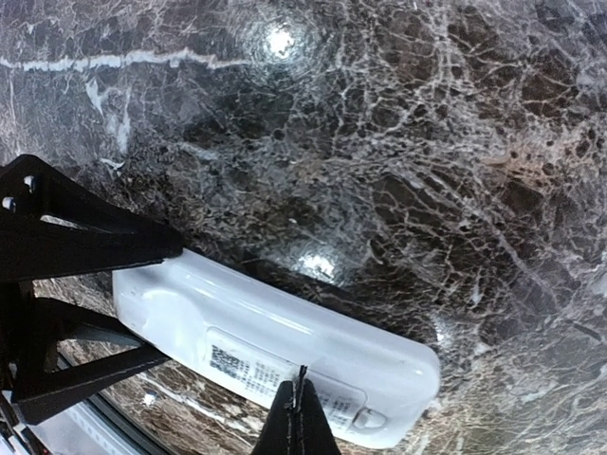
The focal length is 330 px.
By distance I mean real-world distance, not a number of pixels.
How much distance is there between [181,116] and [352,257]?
78mm

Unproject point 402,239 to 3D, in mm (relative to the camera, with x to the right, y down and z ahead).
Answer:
(33, 3, 95)

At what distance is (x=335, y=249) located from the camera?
0.10 meters

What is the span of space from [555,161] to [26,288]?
0.21 m

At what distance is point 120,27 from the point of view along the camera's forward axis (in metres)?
0.11

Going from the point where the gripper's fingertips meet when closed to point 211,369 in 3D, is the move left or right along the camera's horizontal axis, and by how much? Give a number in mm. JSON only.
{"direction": "left", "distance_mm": 30}

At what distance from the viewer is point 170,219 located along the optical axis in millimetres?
123

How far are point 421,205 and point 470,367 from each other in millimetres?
63

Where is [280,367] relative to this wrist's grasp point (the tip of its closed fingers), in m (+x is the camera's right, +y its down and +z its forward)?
(-0.005, -0.009, 0.001)

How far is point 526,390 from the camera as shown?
92mm

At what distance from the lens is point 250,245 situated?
4.46 inches

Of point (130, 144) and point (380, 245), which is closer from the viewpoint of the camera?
point (380, 245)

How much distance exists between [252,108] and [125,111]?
61 mm

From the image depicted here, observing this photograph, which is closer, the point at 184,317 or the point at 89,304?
the point at 184,317

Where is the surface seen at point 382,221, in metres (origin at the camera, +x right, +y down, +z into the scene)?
(0.026, -0.002, 0.095)

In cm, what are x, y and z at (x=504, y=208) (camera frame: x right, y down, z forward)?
(6.1, -0.6, 8.2)

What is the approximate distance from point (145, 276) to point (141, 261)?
0.039 ft

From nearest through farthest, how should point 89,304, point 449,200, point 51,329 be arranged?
point 449,200 → point 51,329 → point 89,304

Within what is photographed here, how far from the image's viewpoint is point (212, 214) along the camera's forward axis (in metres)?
0.12

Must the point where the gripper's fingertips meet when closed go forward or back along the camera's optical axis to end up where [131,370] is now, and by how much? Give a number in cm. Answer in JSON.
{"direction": "forward", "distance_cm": 2.1}

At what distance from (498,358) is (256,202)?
0.10 meters

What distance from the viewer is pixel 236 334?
0.10m

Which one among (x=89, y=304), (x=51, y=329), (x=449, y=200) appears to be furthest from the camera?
(x=89, y=304)

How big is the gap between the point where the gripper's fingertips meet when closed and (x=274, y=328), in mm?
22

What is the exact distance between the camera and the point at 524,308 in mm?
86

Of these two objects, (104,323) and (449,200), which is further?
(104,323)

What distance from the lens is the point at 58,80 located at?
128mm
